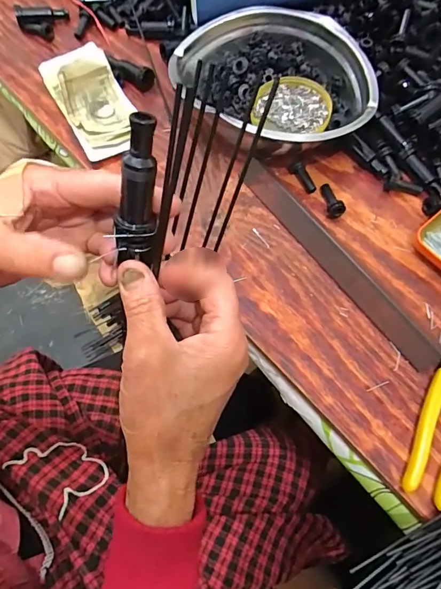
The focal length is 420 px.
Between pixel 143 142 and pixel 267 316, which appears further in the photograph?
pixel 267 316

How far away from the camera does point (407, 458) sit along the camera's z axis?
341 mm

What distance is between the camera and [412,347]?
37.5 cm

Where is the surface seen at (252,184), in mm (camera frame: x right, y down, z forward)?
(34, -116, 446)

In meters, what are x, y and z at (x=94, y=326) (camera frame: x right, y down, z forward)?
(-0.352, 0.089, 1.177)

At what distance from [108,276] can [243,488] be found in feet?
1.221

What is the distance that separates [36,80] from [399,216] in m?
0.460

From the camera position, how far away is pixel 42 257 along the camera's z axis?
8.71 inches

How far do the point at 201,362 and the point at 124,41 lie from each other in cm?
51.6

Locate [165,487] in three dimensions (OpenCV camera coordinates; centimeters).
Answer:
(-2.8, 9.9, 21.7)

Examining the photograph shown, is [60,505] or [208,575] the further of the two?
[208,575]

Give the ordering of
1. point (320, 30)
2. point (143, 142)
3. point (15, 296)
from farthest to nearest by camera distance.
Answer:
point (15, 296) > point (320, 30) > point (143, 142)

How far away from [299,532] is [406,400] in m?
0.261

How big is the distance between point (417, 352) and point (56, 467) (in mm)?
358

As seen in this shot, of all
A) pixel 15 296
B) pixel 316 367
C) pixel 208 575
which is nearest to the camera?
pixel 316 367

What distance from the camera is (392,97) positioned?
1.580 feet

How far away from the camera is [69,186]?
0.243 meters

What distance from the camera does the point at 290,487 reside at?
531 millimetres

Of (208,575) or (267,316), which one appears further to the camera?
(208,575)

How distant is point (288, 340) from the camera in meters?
0.383

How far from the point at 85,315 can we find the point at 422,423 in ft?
3.342

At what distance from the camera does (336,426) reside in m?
0.354

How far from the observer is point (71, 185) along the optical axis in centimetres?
24.2
